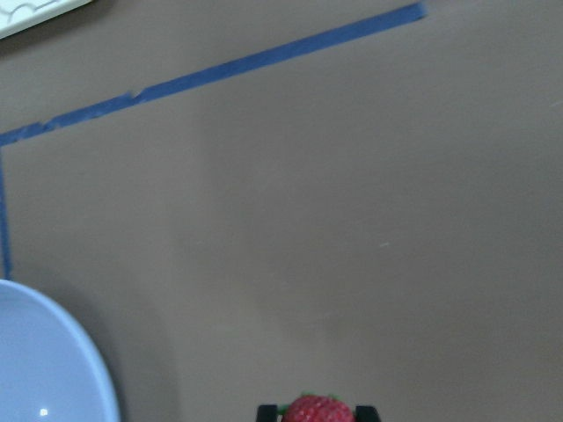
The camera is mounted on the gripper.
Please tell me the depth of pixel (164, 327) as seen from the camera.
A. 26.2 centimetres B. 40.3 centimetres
A. 26.2 centimetres
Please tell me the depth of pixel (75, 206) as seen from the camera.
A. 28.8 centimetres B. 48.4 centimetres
A. 28.8 centimetres
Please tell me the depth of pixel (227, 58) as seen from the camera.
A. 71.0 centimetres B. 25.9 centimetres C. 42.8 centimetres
B. 25.9 centimetres
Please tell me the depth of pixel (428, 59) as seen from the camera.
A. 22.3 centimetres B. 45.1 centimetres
A. 22.3 centimetres
